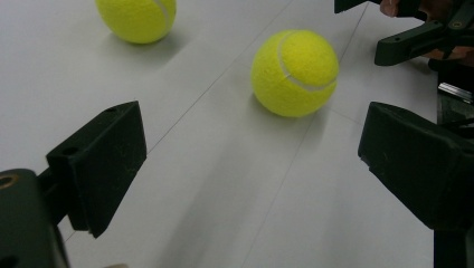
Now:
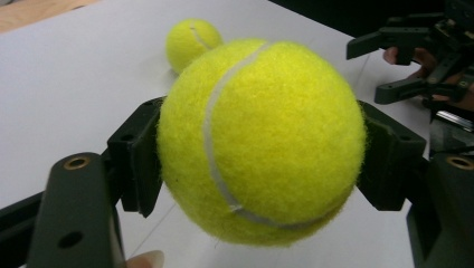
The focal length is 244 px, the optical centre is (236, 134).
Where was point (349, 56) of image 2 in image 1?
[338, 9]
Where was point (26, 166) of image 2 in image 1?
out of view
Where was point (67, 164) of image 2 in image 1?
on the gripper
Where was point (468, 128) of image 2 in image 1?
[468, 100]
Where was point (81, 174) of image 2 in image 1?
on the gripper
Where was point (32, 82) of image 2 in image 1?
out of view
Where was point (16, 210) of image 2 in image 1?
on the gripper
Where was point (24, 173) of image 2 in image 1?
out of view
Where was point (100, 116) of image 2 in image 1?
[4, 93]
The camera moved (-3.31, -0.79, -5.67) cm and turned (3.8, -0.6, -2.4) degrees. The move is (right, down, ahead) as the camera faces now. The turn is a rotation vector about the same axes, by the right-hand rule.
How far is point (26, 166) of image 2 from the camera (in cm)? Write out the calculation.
In image 1: out of view, so can't triangulate
Depth ≈ 19.6 cm
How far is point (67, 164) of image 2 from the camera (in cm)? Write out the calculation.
In image 1: it moves with the camera, so can't triangulate
Depth ≈ 7.2 cm
